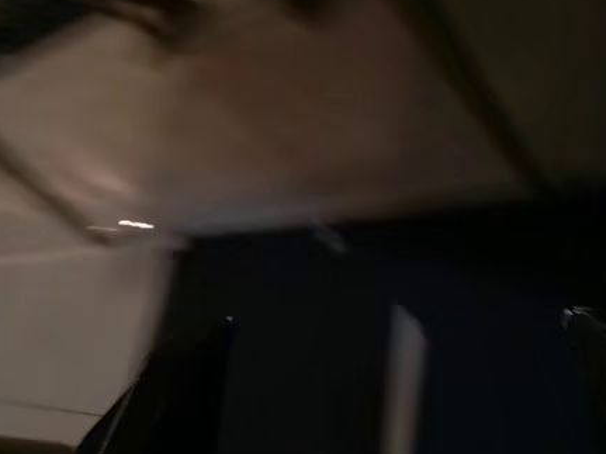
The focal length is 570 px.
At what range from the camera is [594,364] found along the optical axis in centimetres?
9.4

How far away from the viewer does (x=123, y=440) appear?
7.2 cm

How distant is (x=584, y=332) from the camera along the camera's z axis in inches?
3.81

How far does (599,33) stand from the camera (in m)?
0.864

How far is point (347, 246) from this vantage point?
3.214 feet

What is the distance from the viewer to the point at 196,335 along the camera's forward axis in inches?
3.99

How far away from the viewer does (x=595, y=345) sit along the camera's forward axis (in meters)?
0.092

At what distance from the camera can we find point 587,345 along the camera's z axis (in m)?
0.095
